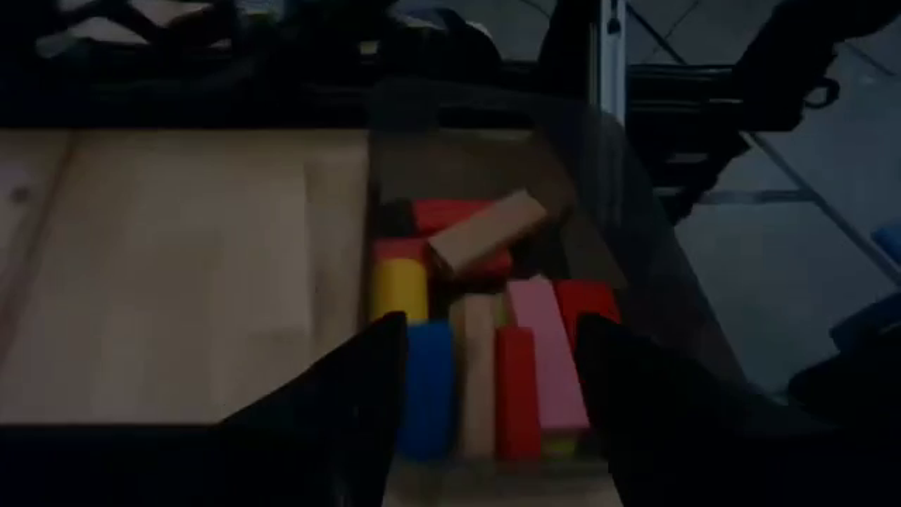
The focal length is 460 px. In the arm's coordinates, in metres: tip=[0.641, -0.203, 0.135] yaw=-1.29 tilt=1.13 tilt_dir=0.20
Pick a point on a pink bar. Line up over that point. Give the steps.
Pink bar: pixel (532, 302)
Going straight down, the gripper lands at: (448, 455)
Gap right in the image ≈ 0.036 m
Gap up in the image ≈ 0.067 m
Image right, in the arm's axes = (cos(yaw), sin(yaw)) = (cos(-1.29), sin(-1.29)) = (0.277, -0.961)
Image up, in the arm's axes = (-sin(yaw), cos(yaw)) = (0.961, 0.277)
Move = gap right · image right + gap up · image up = 0.036 · (0.277, -0.961) + 0.067 · (0.961, 0.277) = (0.074, -0.016) m
Goal = tip + move = (0.641, -0.203) + (0.074, -0.016) = (0.715, -0.219) m
Length of the move = √(0.074² + (-0.016)²) = 0.076 m
Lined up already (within 0.02 m)? 0.076 ≥ 0.02, so no
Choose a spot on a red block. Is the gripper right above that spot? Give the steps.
Red block: pixel (517, 435)
Going straight down, the gripper lands at: (448, 455)
Gap right in the image ≈ 0.023 m
Gap up in the image ≈ 0.005 m
Image right, in the arm's axes = (cos(yaw), sin(yaw)) = (cos(-1.29), sin(-1.29)) = (0.277, -0.961)
Image up, in the arm's axes = (-sin(yaw), cos(yaw)) = (0.961, 0.277)
Move = gap right · image right + gap up · image up = 0.023 · (0.277, -0.961) + 0.005 · (0.961, 0.277) = (0.011, -0.021) m
Goal = tip + move = (0.641, -0.203) + (0.011, -0.021) = (0.652, -0.224) m
Length of the move = √(0.011² + (-0.021)²) = 0.024 m
Lined up (within 0.02 m)? 0.024 ≥ 0.02, so no
